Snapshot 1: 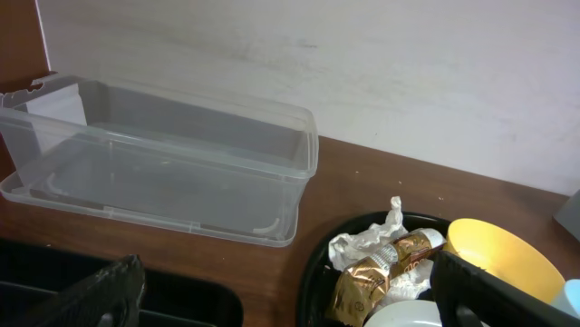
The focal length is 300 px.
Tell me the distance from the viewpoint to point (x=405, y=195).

I'd estimate 49.5 cm.

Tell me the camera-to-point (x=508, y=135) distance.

59.3 cm, roughly.

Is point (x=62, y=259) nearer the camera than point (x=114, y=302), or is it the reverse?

Point (x=114, y=302), I think.

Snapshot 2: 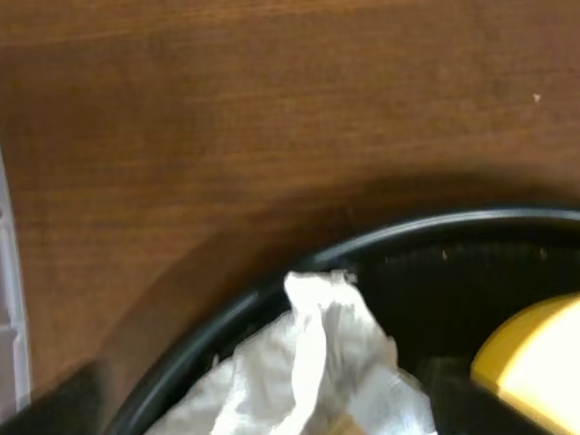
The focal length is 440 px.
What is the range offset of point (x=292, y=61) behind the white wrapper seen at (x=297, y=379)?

4.7 cm farther.

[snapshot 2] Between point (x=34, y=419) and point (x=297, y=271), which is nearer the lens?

Closer: point (x=34, y=419)

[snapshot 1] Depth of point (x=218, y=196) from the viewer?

Maybe 31.3 cm.

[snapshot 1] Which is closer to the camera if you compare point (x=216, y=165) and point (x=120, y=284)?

Point (x=120, y=284) is in front.

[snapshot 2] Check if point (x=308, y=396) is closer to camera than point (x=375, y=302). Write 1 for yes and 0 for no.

1

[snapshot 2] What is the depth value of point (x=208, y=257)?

Its depth is about 19.3 cm.

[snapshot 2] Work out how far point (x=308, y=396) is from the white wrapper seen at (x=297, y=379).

Straight line: 0.8 cm.

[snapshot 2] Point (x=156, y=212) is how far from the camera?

19.5 cm, roughly.

